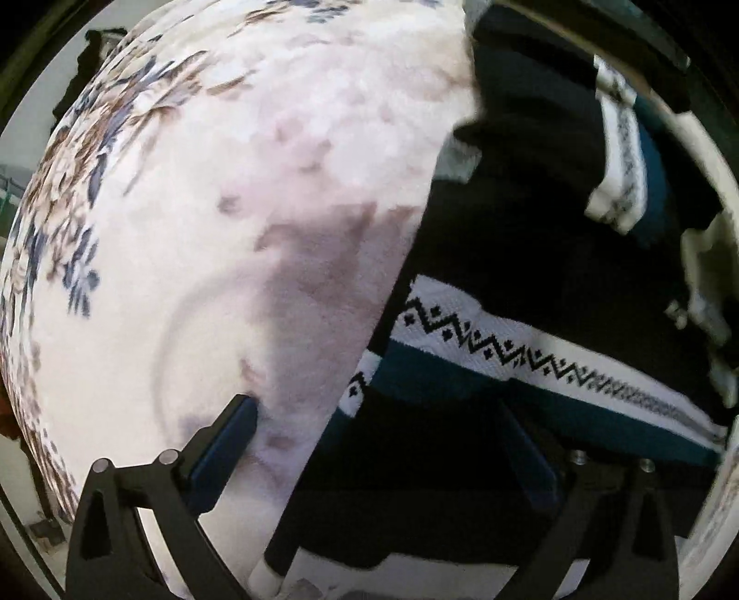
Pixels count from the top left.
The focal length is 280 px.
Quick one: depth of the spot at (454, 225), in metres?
~0.099m
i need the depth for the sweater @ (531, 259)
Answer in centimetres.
~9.5cm
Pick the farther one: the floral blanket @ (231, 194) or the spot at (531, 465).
The floral blanket @ (231, 194)
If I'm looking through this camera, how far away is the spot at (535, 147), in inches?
~4.0in
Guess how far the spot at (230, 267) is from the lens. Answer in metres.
~0.099m
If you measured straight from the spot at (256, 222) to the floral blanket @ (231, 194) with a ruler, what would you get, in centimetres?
~2.1cm
